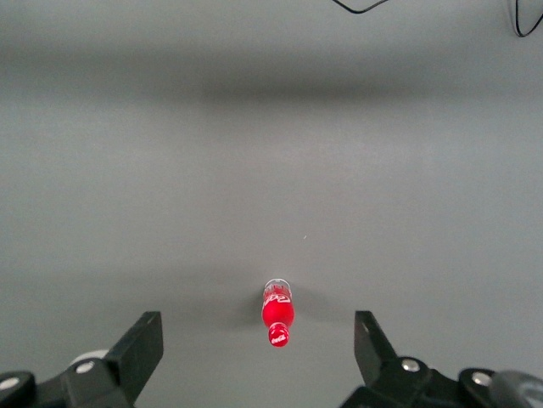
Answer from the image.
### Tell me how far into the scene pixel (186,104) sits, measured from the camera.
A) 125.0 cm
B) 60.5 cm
B)

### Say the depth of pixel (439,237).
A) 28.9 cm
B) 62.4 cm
B)

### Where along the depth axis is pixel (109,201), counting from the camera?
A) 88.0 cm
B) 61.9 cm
B)

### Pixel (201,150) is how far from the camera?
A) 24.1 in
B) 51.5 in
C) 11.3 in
A)

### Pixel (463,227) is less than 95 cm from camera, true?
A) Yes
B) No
A)

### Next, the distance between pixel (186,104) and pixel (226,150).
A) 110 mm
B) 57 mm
A)

